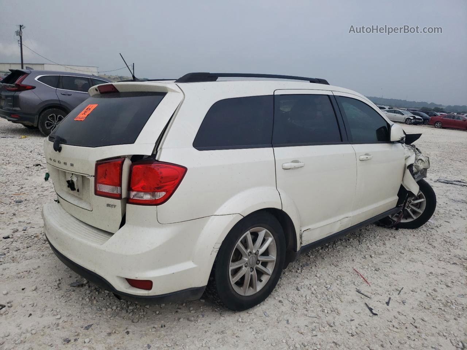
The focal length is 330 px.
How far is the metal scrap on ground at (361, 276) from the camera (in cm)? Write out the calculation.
Opposite edges: (353, 268), (370, 285)
True size ≈ 22.8 cm
Apparent size = sqrt((370 - 353)^2 + (285 - 268)^2) = 24 px
Distance from the camera = focal length * true size / apparent size = 330 * 22.8 / 24 = 313.5 cm
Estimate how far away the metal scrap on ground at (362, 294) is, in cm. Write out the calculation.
Opposite edges: (355, 289), (371, 298)
True size ≈ 15.6 cm
Apparent size = sqrt((371 - 355)^2 + (298 - 289)^2) = 18 px
Distance from the camera = focal length * true size / apparent size = 330 * 15.6 / 18 = 286.0 cm
